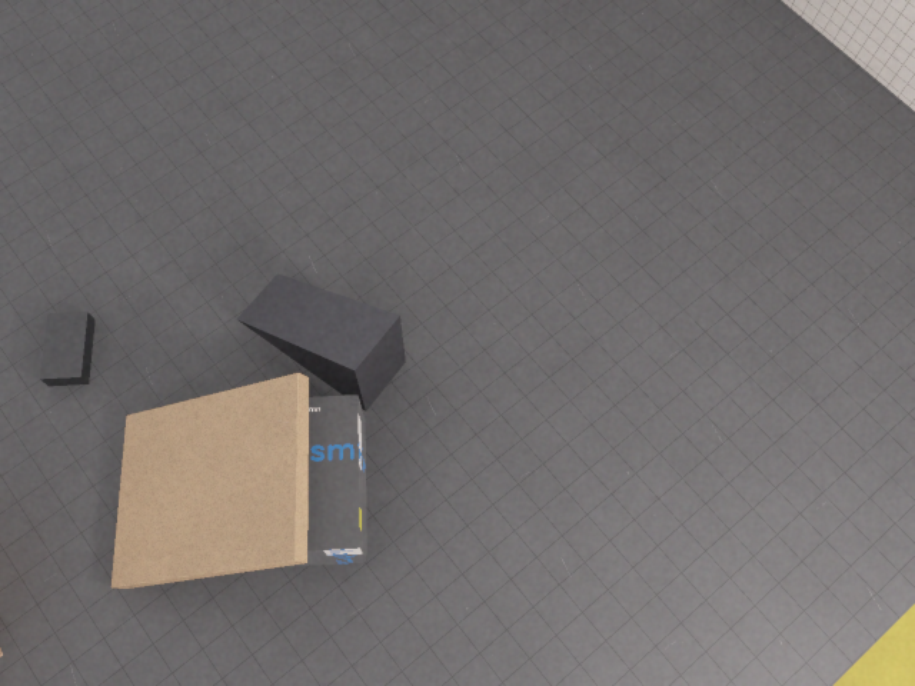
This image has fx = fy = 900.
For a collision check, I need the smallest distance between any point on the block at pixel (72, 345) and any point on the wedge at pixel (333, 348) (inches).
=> About 4.4 inches.
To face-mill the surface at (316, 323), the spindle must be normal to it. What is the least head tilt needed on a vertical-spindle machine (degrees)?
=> About 34°.
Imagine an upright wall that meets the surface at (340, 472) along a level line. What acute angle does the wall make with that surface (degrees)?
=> About 90°.
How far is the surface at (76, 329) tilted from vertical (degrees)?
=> About 90°.
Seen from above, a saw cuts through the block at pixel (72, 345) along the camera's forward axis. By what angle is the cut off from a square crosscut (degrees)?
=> About 86°.
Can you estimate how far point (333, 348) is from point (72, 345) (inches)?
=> About 8.4 inches.
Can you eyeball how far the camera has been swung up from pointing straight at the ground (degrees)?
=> About 22°.
